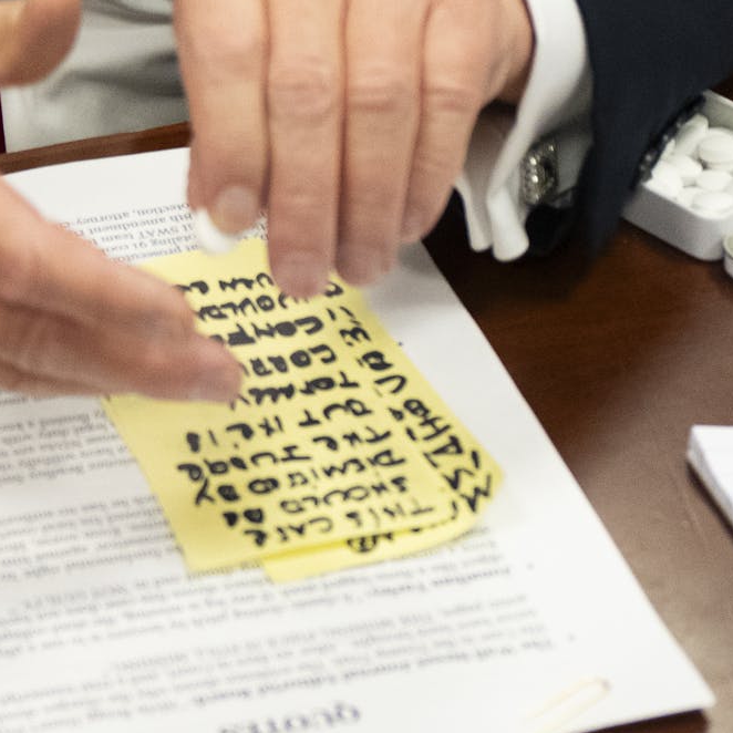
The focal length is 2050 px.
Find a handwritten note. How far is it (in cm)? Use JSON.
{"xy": [303, 432], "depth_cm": 49.9}
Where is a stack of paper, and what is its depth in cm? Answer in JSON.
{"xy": [110, 609], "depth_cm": 46.0}
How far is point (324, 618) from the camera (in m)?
0.457
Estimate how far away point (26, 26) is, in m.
0.443
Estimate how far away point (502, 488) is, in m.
0.489
